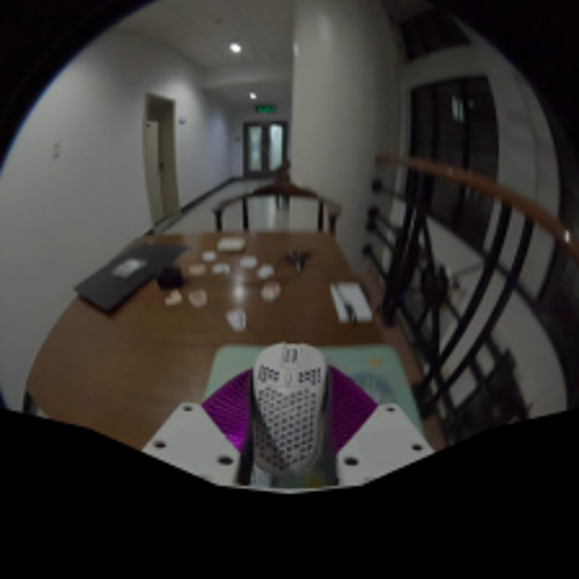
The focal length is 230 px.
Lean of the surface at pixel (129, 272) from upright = 88 degrees
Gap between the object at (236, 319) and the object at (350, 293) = 6.2 inches
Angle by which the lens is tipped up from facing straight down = 56 degrees
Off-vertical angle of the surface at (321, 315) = 90 degrees
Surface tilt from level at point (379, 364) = 1 degree
